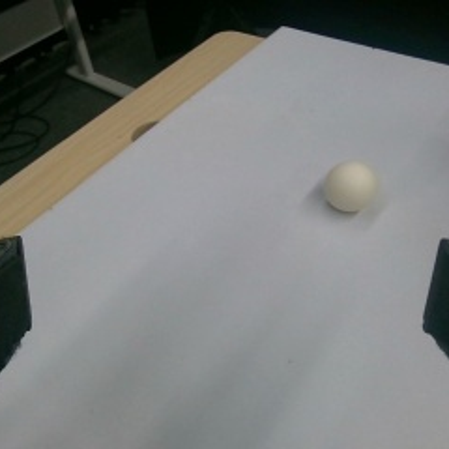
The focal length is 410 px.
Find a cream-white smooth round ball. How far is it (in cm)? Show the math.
Pixel: (352, 180)
Edges: (324, 186), (376, 186)
Size in the image = 376 - 324 = 52 px
True size ~ 3.8 cm
Distance from the camera = focal length * true size / size in the image = 410 * 3.8 / 52 = 30.0 cm
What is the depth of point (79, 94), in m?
1.776
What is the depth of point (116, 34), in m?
2.112
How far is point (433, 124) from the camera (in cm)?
39.0
